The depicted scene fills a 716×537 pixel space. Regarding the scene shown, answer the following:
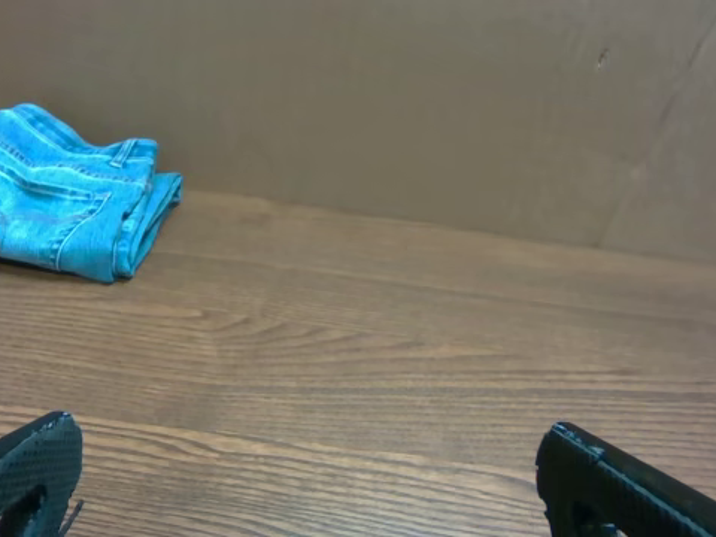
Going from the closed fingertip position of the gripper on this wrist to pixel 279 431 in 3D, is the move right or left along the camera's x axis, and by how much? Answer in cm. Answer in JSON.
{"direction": "left", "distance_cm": 4.0}

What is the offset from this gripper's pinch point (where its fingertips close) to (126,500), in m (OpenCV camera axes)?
(-0.112, 0.088, 0.147)

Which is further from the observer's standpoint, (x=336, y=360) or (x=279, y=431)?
(x=336, y=360)

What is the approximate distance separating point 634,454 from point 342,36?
1.504 ft

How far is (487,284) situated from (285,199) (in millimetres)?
265

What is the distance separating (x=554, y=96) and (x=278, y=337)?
1.364 ft

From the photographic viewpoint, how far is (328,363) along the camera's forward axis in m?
0.367

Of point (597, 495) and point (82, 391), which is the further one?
point (82, 391)

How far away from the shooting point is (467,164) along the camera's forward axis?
23.53 inches

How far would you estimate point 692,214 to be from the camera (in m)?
0.646

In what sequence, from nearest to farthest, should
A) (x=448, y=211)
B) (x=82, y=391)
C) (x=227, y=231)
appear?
(x=82, y=391)
(x=227, y=231)
(x=448, y=211)

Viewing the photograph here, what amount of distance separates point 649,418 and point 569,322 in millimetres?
119

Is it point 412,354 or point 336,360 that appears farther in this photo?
point 412,354

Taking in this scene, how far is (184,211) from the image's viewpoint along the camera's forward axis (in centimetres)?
53.9

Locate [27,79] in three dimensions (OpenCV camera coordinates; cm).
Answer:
(-38.2, -21.9, 52.4)

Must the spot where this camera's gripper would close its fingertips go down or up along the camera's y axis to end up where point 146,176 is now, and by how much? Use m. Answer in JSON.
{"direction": "up", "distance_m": 0.125}

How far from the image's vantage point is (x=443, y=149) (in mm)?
586

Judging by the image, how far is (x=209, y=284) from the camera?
425 millimetres

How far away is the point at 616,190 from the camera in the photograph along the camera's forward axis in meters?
0.624

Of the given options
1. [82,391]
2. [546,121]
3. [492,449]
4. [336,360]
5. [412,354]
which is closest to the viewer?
[82,391]

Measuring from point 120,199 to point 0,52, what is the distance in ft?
0.895

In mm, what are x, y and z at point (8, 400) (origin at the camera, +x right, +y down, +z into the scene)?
(-215, 81, 277)

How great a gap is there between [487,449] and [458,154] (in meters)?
0.369

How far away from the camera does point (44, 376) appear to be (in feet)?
0.979

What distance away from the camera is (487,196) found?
2.035 feet

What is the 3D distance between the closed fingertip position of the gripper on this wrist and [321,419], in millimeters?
232

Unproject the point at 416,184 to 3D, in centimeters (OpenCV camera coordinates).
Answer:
(7.1, -10.4, 60.8)
